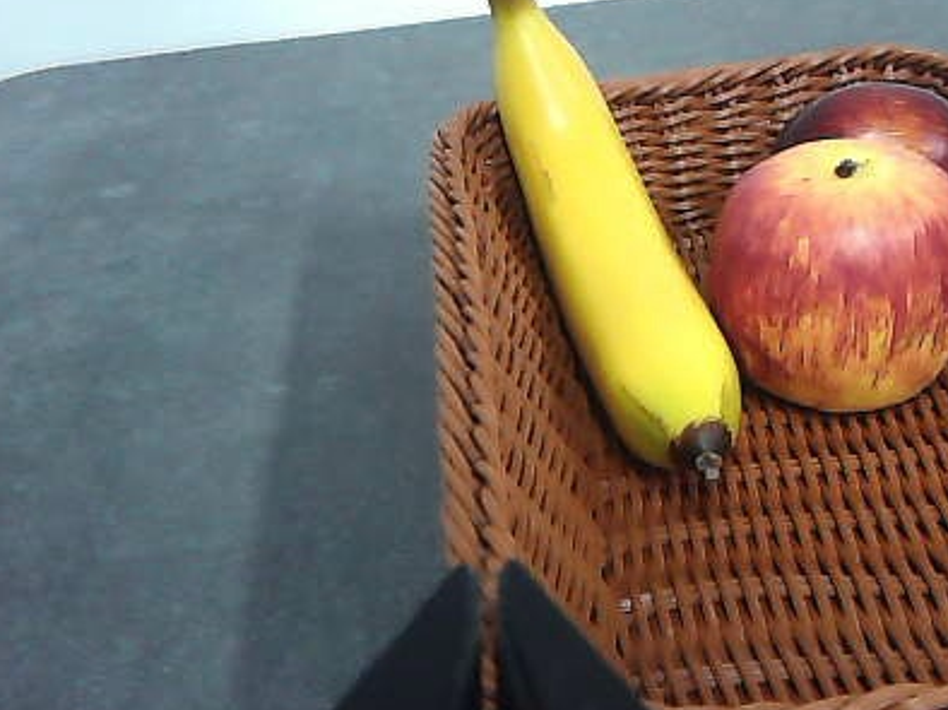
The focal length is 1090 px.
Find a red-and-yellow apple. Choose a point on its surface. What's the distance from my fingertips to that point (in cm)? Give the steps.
Where the fingertips would meet: at (498, 596), depth ≈ 12.3 cm
Red-and-yellow apple: at (838, 277), depth ≈ 28.0 cm
Ahead = object depth - fingertip depth = 28.0 - 12.3 = 15.7 cm
Right of the fingertips ≈ 8.8 cm
Down from the fingertips ≈ -4.4 cm
Distance = √(ahead² + right² + down²) = √(15.7² + 8.8² + (-4.4)²) = 18.5 cm
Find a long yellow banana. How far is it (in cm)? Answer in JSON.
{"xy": [655, 355], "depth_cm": 27.6}
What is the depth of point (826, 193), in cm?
28.8
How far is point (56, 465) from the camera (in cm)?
34.5
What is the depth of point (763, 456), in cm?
30.1
